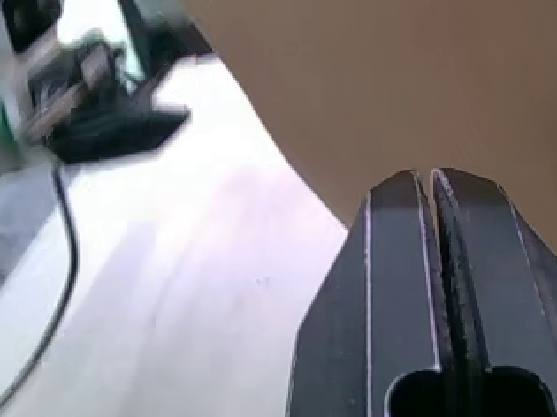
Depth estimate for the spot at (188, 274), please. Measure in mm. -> 419 mm or so.
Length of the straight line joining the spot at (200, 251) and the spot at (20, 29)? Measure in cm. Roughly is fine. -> roughly 16 cm
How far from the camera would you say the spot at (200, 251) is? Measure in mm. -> About 423 mm from the camera.
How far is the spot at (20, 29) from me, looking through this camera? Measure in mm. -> 325 mm.
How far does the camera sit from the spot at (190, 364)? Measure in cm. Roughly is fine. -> Estimated at 37 cm.
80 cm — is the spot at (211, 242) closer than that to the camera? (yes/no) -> yes
